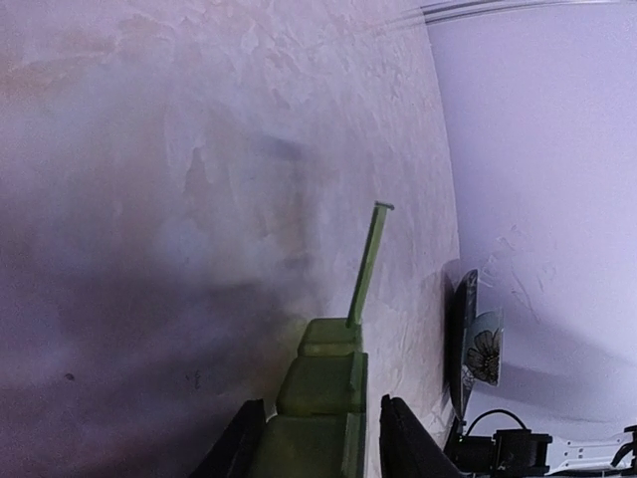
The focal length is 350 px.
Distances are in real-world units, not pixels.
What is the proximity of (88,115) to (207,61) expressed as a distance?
47mm

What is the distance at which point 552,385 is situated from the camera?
1.849 ft

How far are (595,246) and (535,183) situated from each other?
167 millimetres

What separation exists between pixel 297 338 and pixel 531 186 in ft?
1.971

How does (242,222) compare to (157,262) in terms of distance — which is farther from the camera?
(242,222)

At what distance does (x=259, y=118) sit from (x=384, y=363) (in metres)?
0.169

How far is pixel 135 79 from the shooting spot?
0.246ft

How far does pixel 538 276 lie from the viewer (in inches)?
22.46

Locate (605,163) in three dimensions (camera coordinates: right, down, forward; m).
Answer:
(0.521, -0.138, 0.483)

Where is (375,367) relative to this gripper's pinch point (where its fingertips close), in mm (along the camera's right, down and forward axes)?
(33, 27, 108)

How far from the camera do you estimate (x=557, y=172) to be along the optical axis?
534 millimetres

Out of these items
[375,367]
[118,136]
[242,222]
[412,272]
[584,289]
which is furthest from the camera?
[584,289]

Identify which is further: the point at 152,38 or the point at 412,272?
the point at 412,272

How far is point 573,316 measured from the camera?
538mm

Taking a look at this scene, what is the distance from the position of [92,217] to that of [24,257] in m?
0.018

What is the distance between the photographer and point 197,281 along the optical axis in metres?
0.092

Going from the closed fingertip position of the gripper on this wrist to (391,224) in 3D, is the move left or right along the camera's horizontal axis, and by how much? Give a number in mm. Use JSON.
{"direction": "right", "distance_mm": 49}

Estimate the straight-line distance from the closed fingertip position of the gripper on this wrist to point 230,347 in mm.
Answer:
34

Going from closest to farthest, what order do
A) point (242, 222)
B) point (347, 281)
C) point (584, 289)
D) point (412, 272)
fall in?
point (242, 222)
point (347, 281)
point (412, 272)
point (584, 289)

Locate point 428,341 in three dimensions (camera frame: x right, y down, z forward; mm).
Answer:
(109, 101, 331)

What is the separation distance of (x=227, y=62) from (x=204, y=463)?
11.6 cm

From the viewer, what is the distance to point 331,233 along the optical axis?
16.3 cm

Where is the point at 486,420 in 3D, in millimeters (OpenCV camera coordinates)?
(344, 374, 606)

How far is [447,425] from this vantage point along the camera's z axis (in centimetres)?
45.2

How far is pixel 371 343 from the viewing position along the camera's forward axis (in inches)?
7.76

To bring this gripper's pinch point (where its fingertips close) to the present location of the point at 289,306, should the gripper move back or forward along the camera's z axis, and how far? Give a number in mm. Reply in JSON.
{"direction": "forward", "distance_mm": 35}

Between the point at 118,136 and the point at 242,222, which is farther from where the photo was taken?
the point at 242,222
